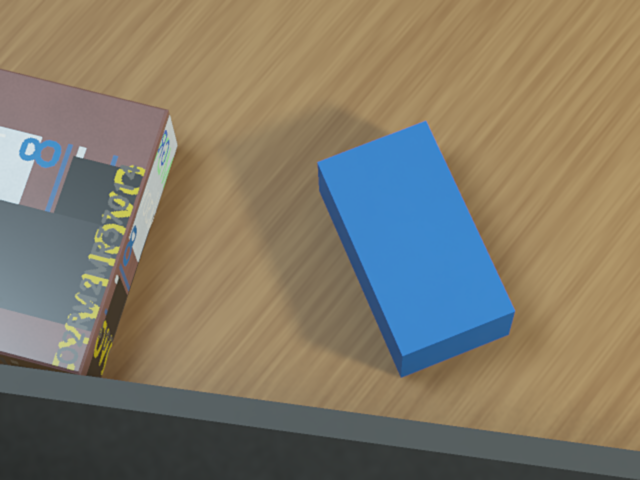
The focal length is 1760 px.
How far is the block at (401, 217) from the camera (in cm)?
54.3
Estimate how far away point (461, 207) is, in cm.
53.7
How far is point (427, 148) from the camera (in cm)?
54.4
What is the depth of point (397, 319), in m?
0.525
